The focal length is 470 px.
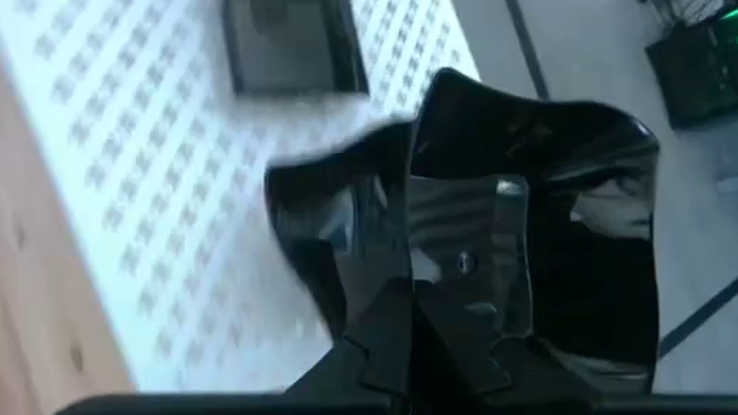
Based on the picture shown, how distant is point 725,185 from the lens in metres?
2.445

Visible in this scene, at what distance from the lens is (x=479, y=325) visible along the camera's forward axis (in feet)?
0.261

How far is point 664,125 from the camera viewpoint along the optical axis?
229.9 cm

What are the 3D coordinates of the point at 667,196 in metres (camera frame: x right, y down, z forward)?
(1.404, -0.049, 2.192)

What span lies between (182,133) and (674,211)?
2521 millimetres

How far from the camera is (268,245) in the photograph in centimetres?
18.8

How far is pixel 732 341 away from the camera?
2.251 metres

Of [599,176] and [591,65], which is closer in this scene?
[599,176]

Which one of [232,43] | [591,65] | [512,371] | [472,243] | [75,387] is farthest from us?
[591,65]

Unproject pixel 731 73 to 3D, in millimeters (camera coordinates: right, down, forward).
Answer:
(1636, -602, 2112)

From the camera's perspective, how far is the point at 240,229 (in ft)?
0.604

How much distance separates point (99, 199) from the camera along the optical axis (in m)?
0.161

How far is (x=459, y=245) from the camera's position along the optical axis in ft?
0.414

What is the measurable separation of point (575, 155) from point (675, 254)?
2432mm

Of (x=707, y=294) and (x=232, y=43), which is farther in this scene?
(x=707, y=294)

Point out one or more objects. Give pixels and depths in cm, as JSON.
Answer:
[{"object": "plate", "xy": [535, 231], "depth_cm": 12.9}]

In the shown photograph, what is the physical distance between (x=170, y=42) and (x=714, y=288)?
2751mm

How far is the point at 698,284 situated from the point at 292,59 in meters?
2.577
